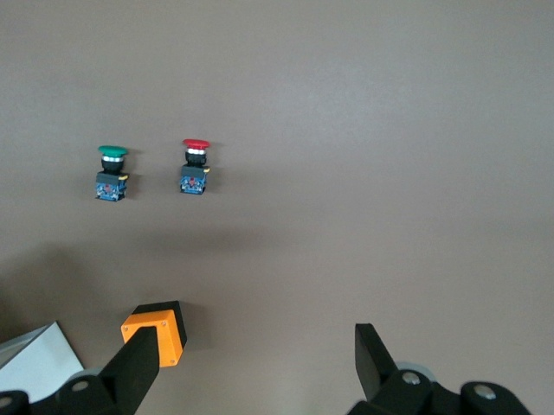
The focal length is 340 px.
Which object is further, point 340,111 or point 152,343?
point 340,111

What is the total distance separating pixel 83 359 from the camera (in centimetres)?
57.5

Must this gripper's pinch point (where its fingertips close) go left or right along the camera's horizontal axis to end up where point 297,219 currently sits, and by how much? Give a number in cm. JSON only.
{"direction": "right", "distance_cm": 4.0}

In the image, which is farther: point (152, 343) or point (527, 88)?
point (527, 88)

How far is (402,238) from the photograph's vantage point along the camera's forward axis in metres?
0.539

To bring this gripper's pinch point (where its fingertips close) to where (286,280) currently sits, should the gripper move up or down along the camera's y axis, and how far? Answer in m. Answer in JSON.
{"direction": "down", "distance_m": 0.058}

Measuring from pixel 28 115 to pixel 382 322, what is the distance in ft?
2.117

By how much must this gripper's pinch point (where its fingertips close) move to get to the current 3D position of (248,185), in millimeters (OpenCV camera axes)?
(-37, -96, 355)

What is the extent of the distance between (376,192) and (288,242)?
160 millimetres

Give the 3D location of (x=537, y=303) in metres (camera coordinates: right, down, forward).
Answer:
(0.442, 0.161, 0.566)

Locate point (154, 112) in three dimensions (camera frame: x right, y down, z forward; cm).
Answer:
(-18.4, -14.2, 49.3)

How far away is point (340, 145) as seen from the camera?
19.97 inches

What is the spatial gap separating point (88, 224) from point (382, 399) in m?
0.545

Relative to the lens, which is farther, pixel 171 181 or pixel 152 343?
pixel 171 181

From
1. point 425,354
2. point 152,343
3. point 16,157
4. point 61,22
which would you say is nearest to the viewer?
point 152,343

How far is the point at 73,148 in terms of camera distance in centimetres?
50.2

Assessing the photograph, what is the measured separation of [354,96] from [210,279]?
1.196 feet

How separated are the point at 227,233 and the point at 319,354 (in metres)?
0.270

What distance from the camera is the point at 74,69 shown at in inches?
18.85

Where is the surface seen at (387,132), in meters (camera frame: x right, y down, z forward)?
(0.163, -0.115, 0.504)

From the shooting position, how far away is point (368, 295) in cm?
55.9

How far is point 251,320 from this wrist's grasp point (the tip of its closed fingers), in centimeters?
42.4

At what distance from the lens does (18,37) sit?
0.469 meters

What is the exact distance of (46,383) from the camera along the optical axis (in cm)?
49.5

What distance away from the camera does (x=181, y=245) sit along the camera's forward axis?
0.537 meters

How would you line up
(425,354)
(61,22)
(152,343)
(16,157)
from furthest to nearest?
(425,354), (16,157), (61,22), (152,343)

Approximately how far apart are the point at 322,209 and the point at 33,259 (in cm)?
47.3
